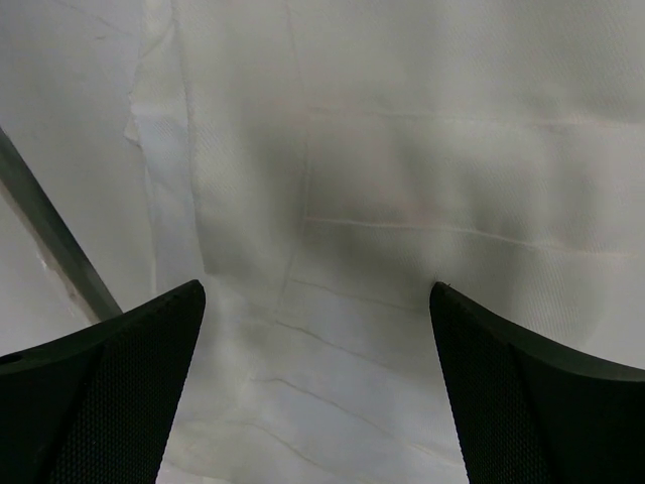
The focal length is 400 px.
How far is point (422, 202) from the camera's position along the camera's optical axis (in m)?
0.139

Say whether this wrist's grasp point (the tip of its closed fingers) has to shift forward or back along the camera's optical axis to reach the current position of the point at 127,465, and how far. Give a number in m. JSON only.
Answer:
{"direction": "back", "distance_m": 0.055}

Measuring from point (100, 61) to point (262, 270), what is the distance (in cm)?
9.9

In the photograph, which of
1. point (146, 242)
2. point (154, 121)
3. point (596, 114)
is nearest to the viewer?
point (596, 114)

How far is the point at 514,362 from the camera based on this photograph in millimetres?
80

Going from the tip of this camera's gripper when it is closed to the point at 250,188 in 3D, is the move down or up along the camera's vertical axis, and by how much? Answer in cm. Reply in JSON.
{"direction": "up", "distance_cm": 3.8}

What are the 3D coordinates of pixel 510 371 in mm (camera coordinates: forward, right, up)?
(82, 37, -27)

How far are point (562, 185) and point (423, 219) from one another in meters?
0.048

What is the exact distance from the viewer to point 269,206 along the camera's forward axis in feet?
0.487

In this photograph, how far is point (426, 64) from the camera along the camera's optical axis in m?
0.133

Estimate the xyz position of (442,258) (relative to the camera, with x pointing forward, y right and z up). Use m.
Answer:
(0.145, 0.041, -0.007)

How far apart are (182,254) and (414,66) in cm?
11.9

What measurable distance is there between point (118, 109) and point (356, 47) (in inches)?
3.70

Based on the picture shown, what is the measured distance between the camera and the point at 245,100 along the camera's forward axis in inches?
5.55

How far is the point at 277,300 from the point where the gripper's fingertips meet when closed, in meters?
0.027

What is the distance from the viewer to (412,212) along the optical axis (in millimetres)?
140

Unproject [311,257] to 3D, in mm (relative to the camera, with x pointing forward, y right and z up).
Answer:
(155, -8, -7)

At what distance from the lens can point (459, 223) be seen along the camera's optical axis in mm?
142

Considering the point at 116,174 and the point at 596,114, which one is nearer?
the point at 596,114

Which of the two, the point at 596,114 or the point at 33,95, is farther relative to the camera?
the point at 33,95

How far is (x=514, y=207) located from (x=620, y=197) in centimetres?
3.4

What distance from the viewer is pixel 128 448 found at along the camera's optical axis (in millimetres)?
95

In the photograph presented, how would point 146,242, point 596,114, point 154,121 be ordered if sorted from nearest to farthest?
1. point 596,114
2. point 154,121
3. point 146,242

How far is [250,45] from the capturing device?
0.452 ft

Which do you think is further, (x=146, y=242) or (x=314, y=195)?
(x=146, y=242)

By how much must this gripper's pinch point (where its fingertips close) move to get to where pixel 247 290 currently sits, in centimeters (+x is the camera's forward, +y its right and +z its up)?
(1.8, -3.0, -0.3)

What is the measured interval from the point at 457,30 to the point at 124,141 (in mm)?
131
